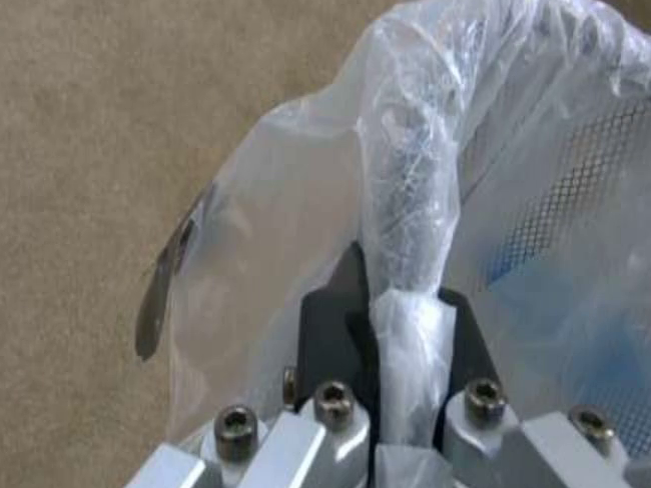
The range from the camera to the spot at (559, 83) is 16.3 cm.
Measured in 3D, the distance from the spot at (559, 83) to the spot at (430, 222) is 8.1 cm.
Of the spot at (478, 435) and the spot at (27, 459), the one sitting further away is the spot at (27, 459).
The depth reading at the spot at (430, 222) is 11.4 cm.
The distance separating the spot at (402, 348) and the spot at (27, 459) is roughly 36.7 cm.
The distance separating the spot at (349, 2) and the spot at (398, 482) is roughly 68.6 cm.
